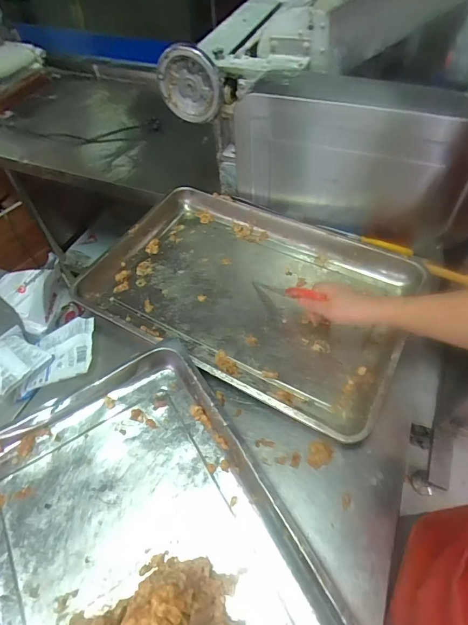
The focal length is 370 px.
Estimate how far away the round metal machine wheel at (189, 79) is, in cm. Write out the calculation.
Opposite edges: (189, 45), (189, 122)
Physical span ≈ 16.0 cm
Apparent span = 122 - 45 = 77 px
Depth = focal length * physical span / apparent span = 370 * 16.0 / 77 = 76.9 cm
